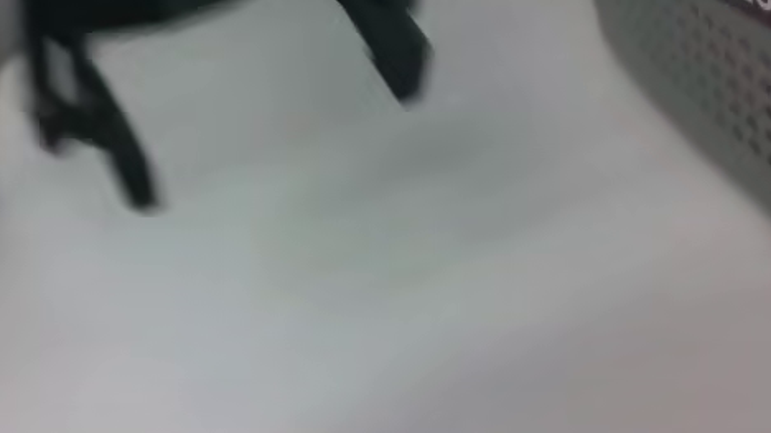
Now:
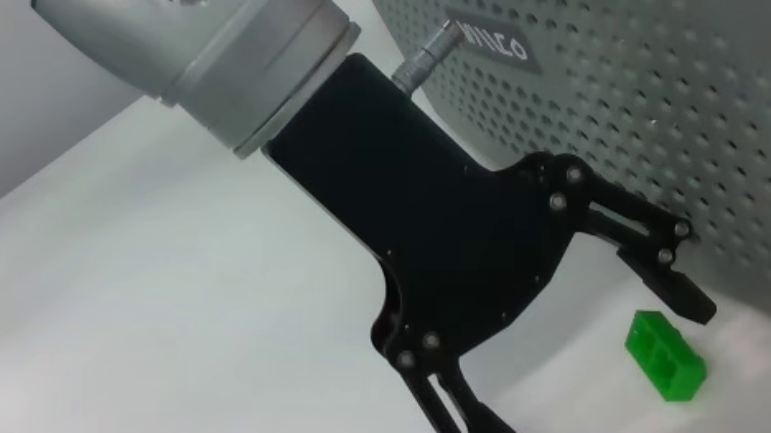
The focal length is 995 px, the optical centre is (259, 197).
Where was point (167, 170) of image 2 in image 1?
[275, 31]
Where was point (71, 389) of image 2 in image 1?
[134, 250]
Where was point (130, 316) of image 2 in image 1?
[210, 186]
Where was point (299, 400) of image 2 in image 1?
[382, 330]
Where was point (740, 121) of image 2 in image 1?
out of view
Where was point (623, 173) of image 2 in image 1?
out of view
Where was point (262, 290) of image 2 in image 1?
[361, 194]
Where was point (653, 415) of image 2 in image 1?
out of view
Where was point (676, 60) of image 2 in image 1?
out of view
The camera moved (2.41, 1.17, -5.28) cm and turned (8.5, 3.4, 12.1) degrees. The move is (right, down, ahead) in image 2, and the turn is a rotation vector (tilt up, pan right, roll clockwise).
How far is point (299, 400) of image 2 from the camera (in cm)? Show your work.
Same point in image 1: (382, 330)
Lens distortion: small
Corrected for the turn = (382, 330) rotated by (-8.5, -3.4, -12.1) degrees = (367, 458)
Disparity in x = 367 - 299 = 68 px
Pixels from centre = 367 - 259 = 108 px
Depth = (focal length × move right - pixels from centre × move ahead) / disparity = (995 × 2.41 - 108 × (-5.28)) / 68 = (2397.95 - (-570.24)) / 68 = 2968.19 / 68 = 43.6 cm
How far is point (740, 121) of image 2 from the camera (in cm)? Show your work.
Same point in image 1: out of view, so can't triangulate
Depth ≈ 27.4 cm
